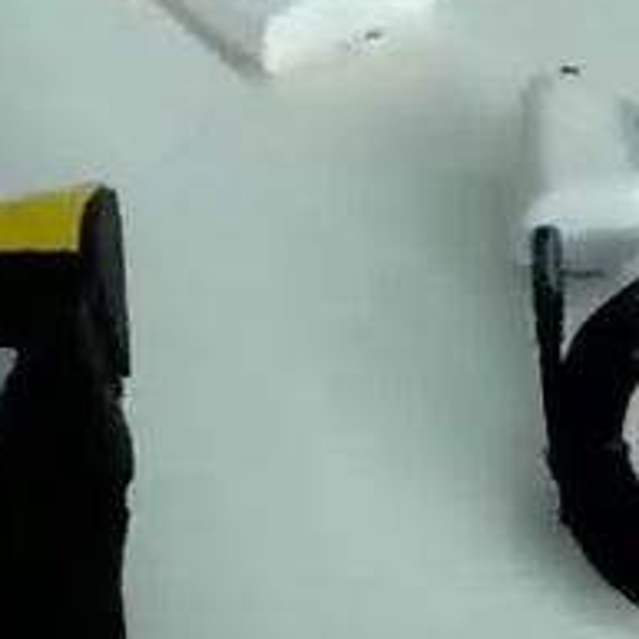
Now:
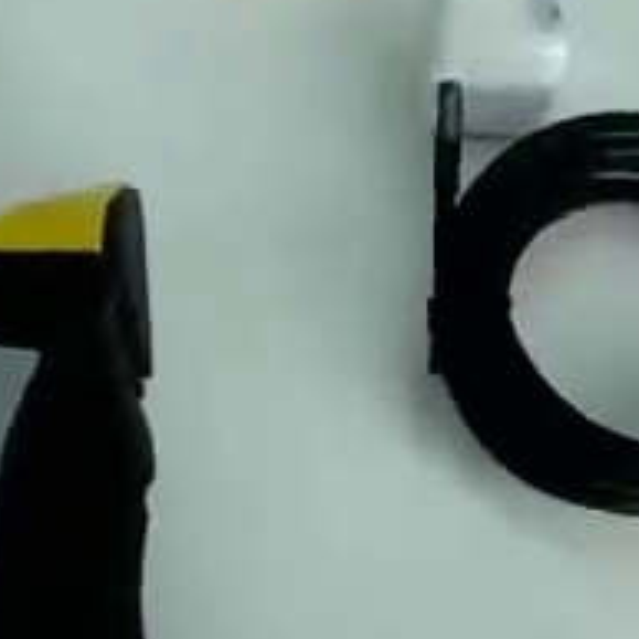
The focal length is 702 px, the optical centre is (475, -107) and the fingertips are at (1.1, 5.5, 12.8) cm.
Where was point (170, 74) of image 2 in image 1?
[229, 196]
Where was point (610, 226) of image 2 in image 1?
out of view
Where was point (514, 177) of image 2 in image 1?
[618, 323]
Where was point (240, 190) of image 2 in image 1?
[314, 320]
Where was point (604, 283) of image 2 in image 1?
out of view
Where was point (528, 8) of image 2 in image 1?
[623, 149]
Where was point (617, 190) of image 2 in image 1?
out of view
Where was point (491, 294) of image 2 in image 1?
[614, 439]
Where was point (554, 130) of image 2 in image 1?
out of view
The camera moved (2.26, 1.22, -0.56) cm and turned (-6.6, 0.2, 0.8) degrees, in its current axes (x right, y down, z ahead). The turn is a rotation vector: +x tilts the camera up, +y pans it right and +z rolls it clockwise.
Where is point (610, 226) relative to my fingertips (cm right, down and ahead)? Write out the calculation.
Same point in image 1: out of view, so can't triangulate
Depth ~ 15.4 cm
Right of the camera ~ 3.3 cm
Down from the camera ~ 8.1 cm
From the fingertips = (right, down, depth) - fingertips = (3.3, 8.1, 15.4) - (1.1, 5.5, 12.8) = (2.2, 2.6, 2.6) cm
Between the fingers? no
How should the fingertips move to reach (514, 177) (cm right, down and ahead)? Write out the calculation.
Same point in image 1: (618, 323)
Lens distortion: too large to triangulate
Depth ~ 14.0 cm
Right of the camera ~ 0.8 cm
Down from the camera ~ 6.0 cm
From the fingertips = (right, down, depth) - fingertips = (0.8, 6.0, 14.0) - (1.1, 5.5, 12.8) = (-0.3, 0.5, 1.2) cm
Between the fingers? maybe
